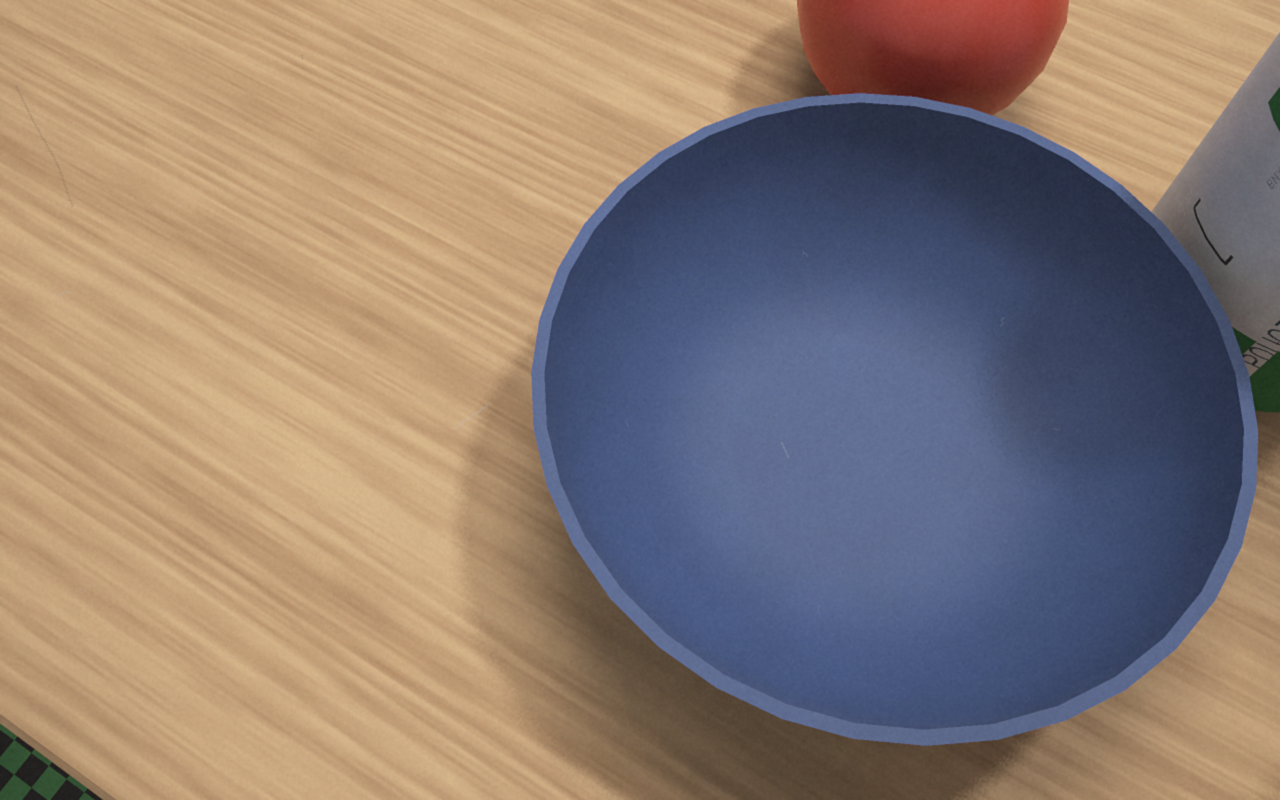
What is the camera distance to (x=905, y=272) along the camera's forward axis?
0.983 ft

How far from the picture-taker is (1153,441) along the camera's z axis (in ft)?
0.854

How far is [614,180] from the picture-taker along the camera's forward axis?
1.078 feet

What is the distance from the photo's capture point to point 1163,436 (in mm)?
259

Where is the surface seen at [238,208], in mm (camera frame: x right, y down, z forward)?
(-122, -58, 326)

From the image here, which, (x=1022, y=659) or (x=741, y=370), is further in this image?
(x=741, y=370)

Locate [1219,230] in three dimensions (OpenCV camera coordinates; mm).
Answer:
(137, -40, 253)

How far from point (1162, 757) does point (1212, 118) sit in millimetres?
199

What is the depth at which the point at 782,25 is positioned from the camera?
13.95 inches

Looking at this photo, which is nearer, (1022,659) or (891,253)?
(1022,659)

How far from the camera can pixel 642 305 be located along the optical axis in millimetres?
283

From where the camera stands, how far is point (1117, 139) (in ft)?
1.092

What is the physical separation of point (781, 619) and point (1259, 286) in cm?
13.6

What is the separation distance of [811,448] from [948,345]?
50 mm

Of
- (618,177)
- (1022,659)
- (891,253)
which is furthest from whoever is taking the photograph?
(618,177)

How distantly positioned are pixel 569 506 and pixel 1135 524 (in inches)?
5.30

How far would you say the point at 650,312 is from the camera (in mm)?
285

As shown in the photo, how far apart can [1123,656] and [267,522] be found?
0.208m

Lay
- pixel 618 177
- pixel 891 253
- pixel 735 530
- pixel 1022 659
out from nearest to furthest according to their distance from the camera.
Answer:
pixel 1022 659 → pixel 735 530 → pixel 891 253 → pixel 618 177

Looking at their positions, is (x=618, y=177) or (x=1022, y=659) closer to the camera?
(x=1022, y=659)

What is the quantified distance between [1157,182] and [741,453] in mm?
158

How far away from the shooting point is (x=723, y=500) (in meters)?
0.279

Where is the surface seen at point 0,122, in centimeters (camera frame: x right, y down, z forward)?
(-20.3, -8.8, 34.1)
